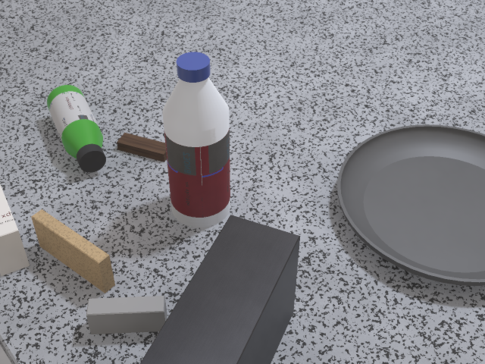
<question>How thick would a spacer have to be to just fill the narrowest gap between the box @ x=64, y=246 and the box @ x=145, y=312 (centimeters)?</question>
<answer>About 3 centimetres</answer>
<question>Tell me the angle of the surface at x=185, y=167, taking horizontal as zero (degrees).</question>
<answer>About 90 deg</answer>
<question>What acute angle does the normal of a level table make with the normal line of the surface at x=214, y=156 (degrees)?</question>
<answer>About 90 deg</answer>
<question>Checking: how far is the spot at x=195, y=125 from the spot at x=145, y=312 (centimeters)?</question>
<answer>About 17 centimetres</answer>
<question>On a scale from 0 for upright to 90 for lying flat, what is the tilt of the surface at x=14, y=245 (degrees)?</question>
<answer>About 0 deg</answer>
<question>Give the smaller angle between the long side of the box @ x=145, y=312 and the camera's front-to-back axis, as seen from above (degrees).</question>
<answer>About 87 deg</answer>
